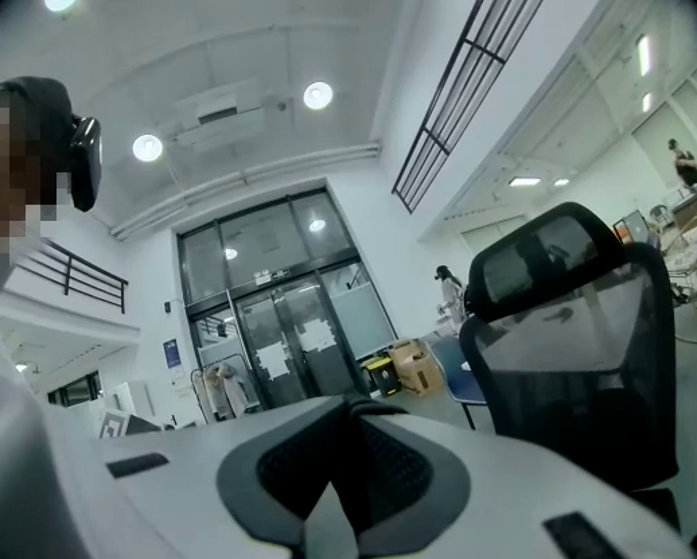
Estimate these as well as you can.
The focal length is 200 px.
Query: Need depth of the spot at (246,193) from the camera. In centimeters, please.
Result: In this image, the depth of the spot at (246,193) is roughly 373.2cm.
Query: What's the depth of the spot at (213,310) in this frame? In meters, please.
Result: The distance from the camera to the spot at (213,310) is 3.169m.
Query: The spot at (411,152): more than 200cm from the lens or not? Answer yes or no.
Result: yes
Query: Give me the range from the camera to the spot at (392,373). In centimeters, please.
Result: The camera sees the spot at (392,373) at a depth of 294.0cm.
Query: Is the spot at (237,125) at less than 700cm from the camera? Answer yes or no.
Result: yes
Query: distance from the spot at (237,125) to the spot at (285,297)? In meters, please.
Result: The straight-line distance between the spot at (237,125) and the spot at (285,297) is 3.115m.
